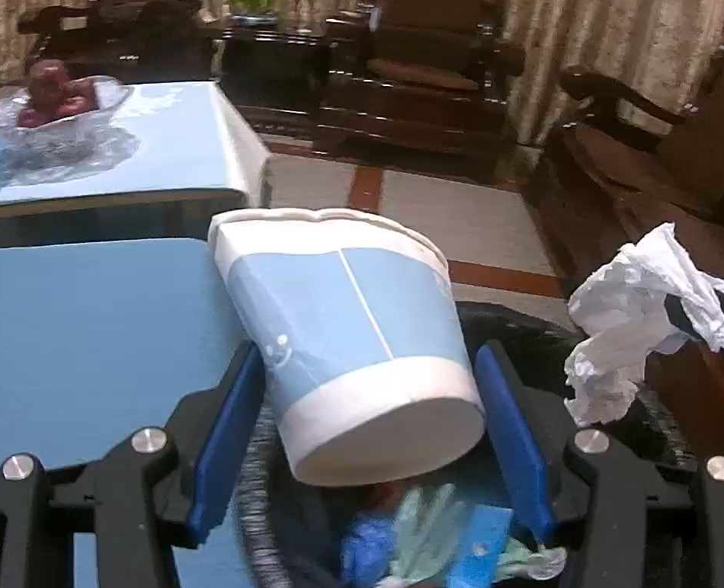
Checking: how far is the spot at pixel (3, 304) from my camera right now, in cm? The spot at pixel (3, 304) sits about 35.1 centimetres away.
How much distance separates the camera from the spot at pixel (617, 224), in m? Around 1.064 metres.
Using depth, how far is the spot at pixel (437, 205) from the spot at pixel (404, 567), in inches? Estimated: 57.5 inches.
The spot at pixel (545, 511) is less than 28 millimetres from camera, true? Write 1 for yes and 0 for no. 0
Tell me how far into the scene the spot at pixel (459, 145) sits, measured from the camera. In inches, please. Maybe 72.9 inches.
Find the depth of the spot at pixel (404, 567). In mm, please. It's roughly 396 millimetres from the lens.
